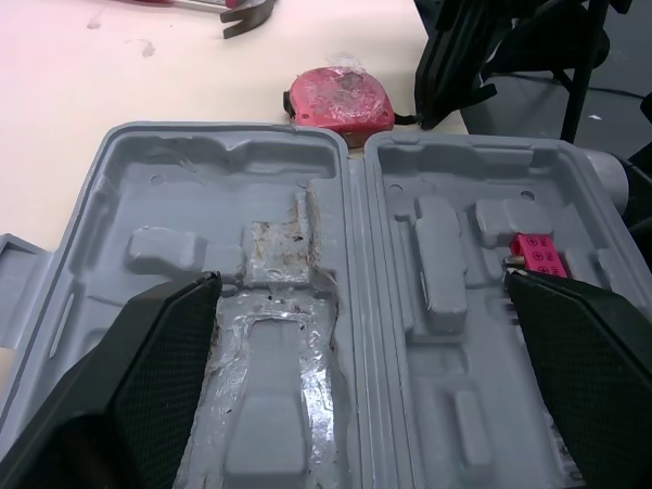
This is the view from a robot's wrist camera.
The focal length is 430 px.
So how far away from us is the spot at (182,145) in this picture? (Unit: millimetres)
221
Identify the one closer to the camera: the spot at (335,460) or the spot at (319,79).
spot at (335,460)
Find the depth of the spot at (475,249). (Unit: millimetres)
196
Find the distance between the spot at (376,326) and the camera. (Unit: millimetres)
170
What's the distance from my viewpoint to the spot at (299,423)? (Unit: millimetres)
152
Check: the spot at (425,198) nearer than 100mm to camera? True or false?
False.
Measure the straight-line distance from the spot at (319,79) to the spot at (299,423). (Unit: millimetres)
197
